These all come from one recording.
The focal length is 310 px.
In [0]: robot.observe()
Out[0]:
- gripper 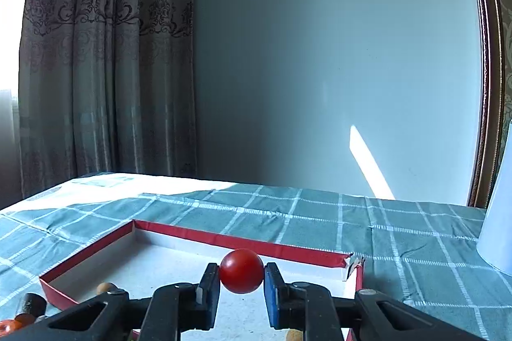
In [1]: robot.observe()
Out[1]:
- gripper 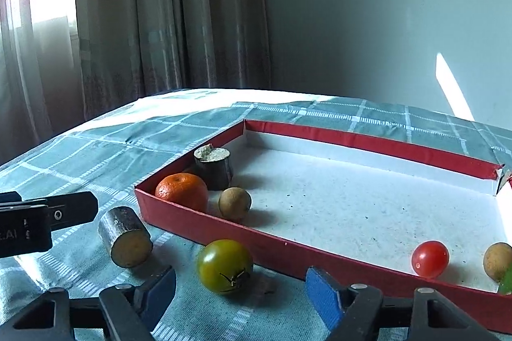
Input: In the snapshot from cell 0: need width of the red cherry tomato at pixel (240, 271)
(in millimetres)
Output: 18
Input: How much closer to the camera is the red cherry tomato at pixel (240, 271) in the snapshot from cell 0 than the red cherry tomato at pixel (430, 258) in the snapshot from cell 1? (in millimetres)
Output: 47
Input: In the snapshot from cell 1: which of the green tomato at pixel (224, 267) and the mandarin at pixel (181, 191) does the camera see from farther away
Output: mandarin
